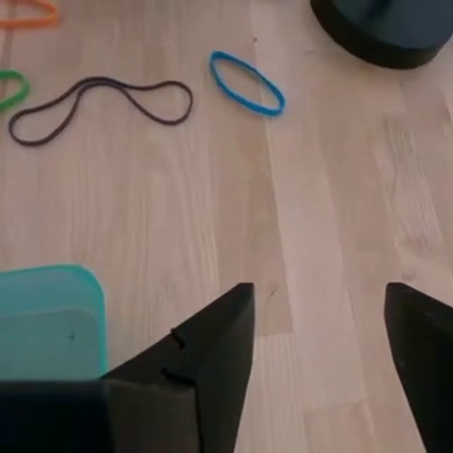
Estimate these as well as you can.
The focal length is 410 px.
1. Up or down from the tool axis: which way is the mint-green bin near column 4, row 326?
It's down in the gripper's frame.
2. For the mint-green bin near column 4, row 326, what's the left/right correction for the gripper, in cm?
16.9 cm to the left, more or less.
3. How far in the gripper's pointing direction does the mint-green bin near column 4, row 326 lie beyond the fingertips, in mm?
Something like 103 mm.
